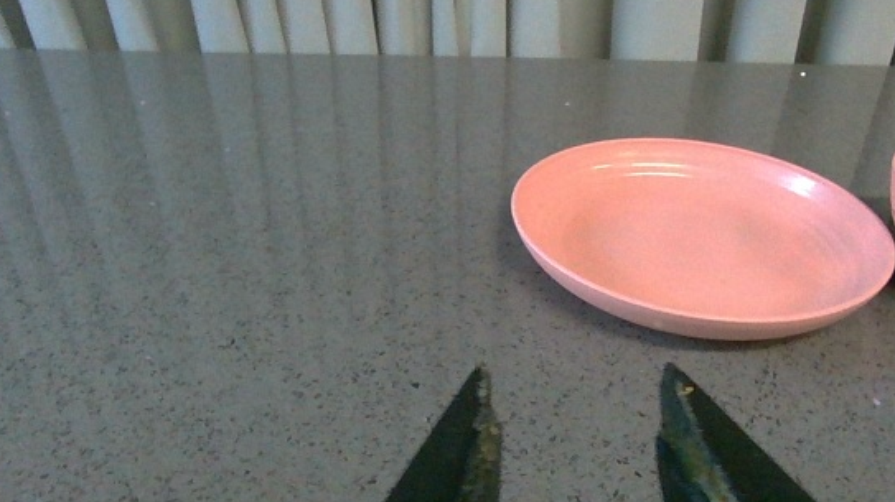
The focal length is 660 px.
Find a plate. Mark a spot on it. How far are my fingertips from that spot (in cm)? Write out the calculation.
Where the fingertips would meet: at (561, 373), depth ≈ 10.2 cm
Plate: at (689, 237), depth ≈ 36.7 cm
Forward = object depth - fingertip depth = 36.7 - 10.2 = 26.5 cm
Right of the fingertips ≈ 9.5 cm
Down from the fingertips ≈ -2.0 cm
Total distance = √(forward² + right² + down²) = √(26.5² + 9.5² + (-2.0)²) = 28.2 cm
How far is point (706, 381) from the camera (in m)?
0.272
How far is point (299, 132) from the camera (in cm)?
52.2
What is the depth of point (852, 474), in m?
0.231
